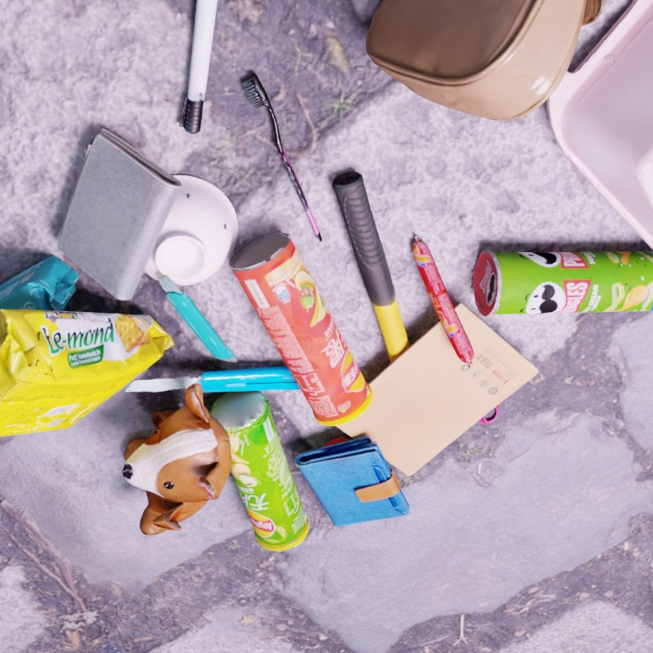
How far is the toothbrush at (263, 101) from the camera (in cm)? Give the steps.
Edges: (242, 76), (321, 235)
Physical size across the line of sight ≈ 17.4 cm
Size in pixels = √((321 - 242)² + (235 - 76)²) = 178 px
Focal length ≈ 830 px
Distance = focal length · physical size / size in pixels = 830 · 17.4 / 178 = 81.1 cm
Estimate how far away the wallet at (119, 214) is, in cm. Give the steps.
Edges: (139, 153), (88, 276)
Physical size across the line of sight ≈ 12.5 cm
Size in pixels = √((139 - 88)² + (276 - 153)²) = 133 px
Distance = focal length · physical size / size in pixels = 830 · 12.5 / 133 = 78.0 cm
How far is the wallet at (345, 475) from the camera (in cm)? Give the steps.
Edges: (295, 457), (408, 511)
Physical size across the line of sight ≈ 15.2 cm
Size in pixels = √((408 - 295)² + (511 - 457)²) = 125 px
Distance = focal length · physical size / size in pixels = 830 · 15.2 / 125 = 100.9 cm
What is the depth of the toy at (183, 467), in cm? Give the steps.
Edges: (139, 526), (232, 456)
Physical size across the line of sight ≈ 12.7 cm
Size in pixels = √((232 - 139)² + (526 - 456)²) = 116 px
Distance = focal length · physical size / size in pixels = 830 · 12.7 / 116 = 90.9 cm
